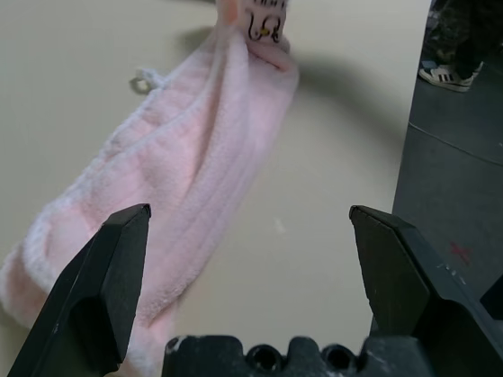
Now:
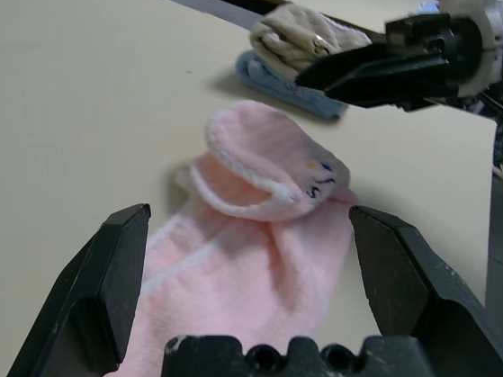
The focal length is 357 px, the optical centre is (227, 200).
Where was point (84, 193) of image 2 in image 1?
[62, 92]
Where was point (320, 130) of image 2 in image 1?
hidden
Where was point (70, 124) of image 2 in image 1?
[33, 38]
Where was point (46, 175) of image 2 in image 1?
[24, 81]
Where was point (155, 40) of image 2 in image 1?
out of view
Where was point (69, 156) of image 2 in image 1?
[40, 64]
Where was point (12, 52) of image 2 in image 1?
out of view
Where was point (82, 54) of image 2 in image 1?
out of view
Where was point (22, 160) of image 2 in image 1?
out of view
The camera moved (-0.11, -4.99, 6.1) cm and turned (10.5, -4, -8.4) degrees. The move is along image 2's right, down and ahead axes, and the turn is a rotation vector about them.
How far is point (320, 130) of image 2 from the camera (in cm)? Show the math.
Same point in image 1: hidden, so can't triangulate
Depth by eye ≈ 43.7 cm
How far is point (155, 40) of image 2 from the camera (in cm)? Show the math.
Same point in image 1: out of view, so can't triangulate
Depth by eye ≈ 56.5 cm
